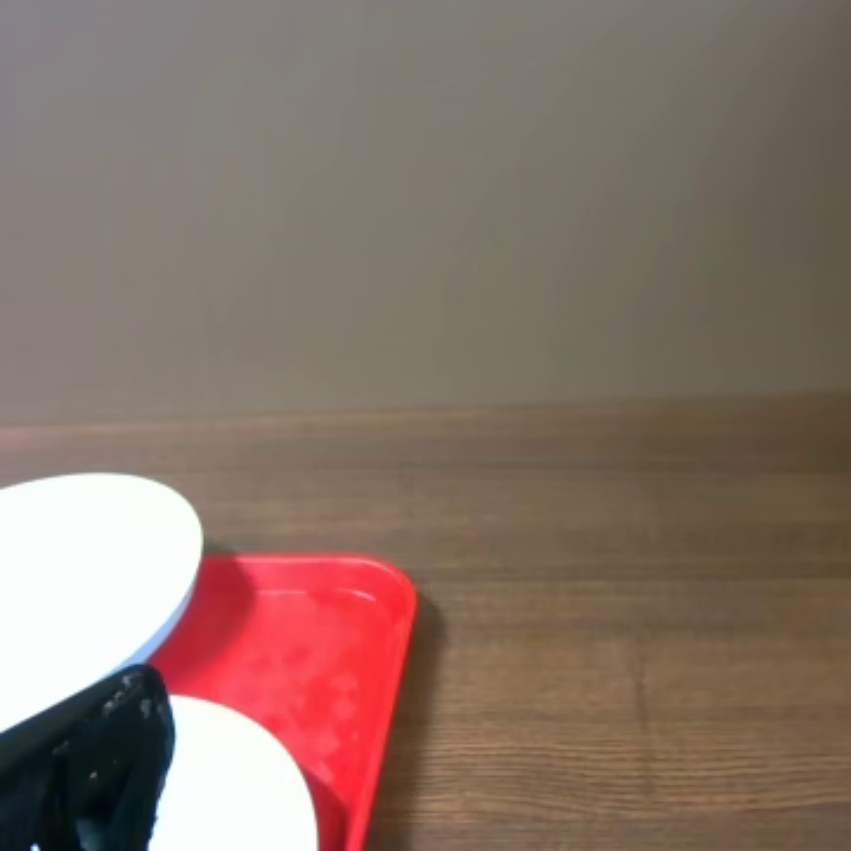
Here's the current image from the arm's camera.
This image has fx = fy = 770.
How far must you still advance to be level with the tray at 322,627? In cm, please. Format: JSON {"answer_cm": 23.1}
From the wrist camera, does the tray at 322,627 show up left or right of the gripper? Format: JSON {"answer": "left"}
